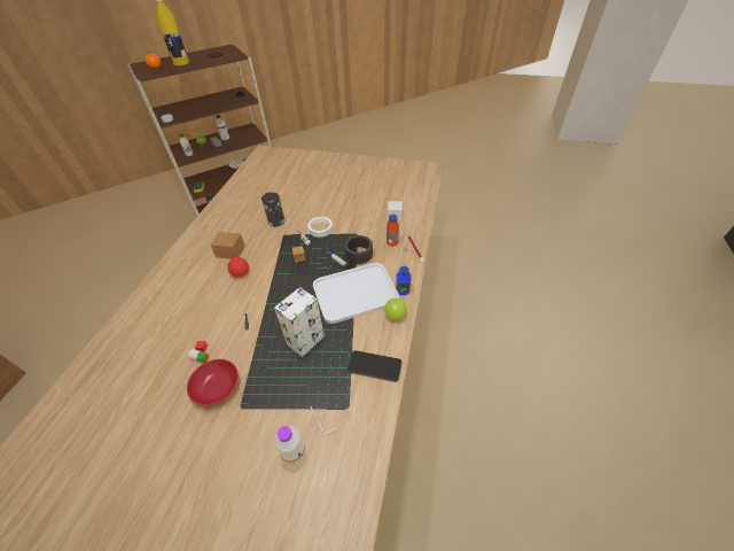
[INFO] the tray located at 353,292 distance from viewpoint: 4 feet.
[INFO] depth reading for point 421,372: 6 feet.
[INFO] the bottle located at 289,444 compared to the can located at 273,209, nearer: The bottle.
[INFO] camera range to point 249,237: 5 feet.
[INFO] point 224,234 depth (from camera): 4 feet.
[INFO] sensor-to-point 275,219 distance: 5 feet.
[INFO] spatial distance point 224,234 to the bottle located at 289,444: 3 feet.
[INFO] point 241,272 distance from viewpoint: 4 feet.
